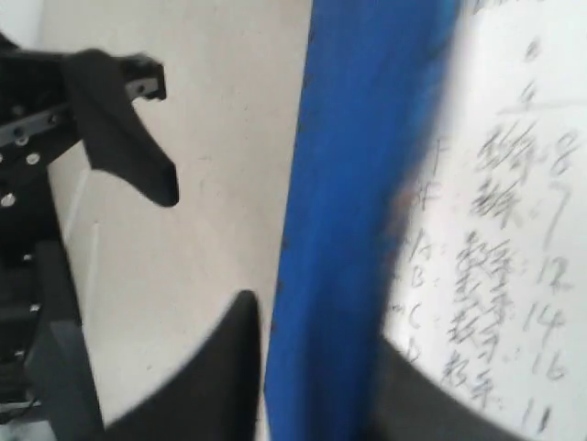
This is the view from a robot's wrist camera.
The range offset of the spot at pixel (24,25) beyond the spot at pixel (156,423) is 0.710 m.
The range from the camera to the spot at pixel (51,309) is 0.465 m.
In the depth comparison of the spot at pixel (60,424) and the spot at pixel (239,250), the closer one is the spot at pixel (239,250).
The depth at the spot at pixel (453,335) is 0.158 m.
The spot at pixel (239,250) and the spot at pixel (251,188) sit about 0.037 m from each other.
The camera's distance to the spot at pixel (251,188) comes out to 0.262 m.
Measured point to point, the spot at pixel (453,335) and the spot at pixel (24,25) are 0.869 m apart.
